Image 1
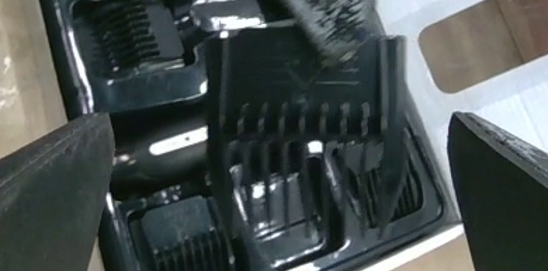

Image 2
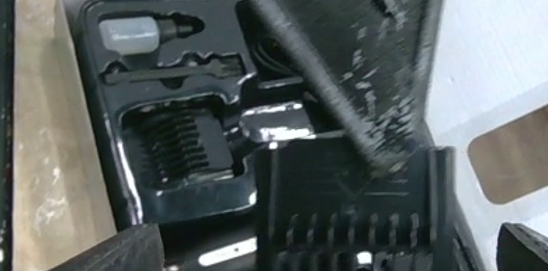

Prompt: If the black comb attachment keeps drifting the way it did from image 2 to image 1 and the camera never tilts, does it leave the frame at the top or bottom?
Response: Top.

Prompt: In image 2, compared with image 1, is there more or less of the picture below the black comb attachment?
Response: Less.

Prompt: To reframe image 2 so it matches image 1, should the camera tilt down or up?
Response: Down.

